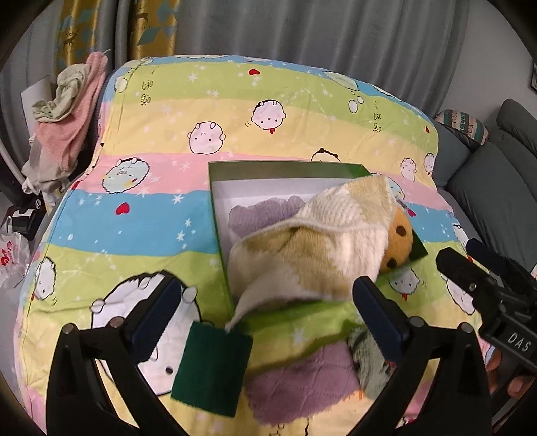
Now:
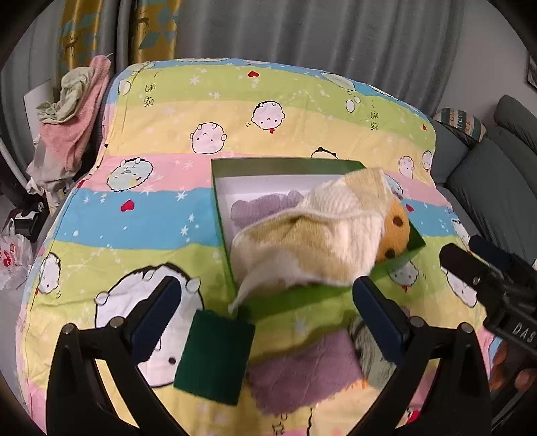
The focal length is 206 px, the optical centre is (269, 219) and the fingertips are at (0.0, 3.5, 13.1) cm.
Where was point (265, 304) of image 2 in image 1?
[264, 316]
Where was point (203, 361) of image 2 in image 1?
[200, 373]
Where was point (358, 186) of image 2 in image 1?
[362, 195]
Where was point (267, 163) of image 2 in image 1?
[267, 166]
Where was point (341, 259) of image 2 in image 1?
[342, 272]
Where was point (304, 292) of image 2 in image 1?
[304, 305]
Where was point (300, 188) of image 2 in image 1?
[300, 193]
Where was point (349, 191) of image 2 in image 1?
[353, 200]
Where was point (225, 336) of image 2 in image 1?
[222, 348]
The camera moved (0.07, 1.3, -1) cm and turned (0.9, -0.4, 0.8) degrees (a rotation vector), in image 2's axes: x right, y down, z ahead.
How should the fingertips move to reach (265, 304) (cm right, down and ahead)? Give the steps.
Same point in image 1: (264, 316)
Lens distortion: too large to triangulate
Depth by eye ≈ 16.7 cm
Right of the camera ≈ -0.3 cm
Down from the camera ≈ 7.3 cm
Offset = (right, down, depth) - fingertips = (-0.3, 7.3, 16.7) - (0.0, 3.5, 13.1) = (-0.3, 3.8, 3.6) cm
Between the fingers? no
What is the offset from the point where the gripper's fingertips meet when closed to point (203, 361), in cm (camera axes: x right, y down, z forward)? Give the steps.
Same point in image 1: (200, 373)
Lens distortion: too large to triangulate
Depth by eye ≈ 14.8 cm
Right of the camera ≈ -6.0 cm
Down from the camera ≈ 13.0 cm
Offset = (right, down, depth) - fingertips = (-6.0, 13.0, 14.8) - (0.0, 3.5, 13.1) = (-6.0, 9.5, 1.7) cm
Between the fingers? no
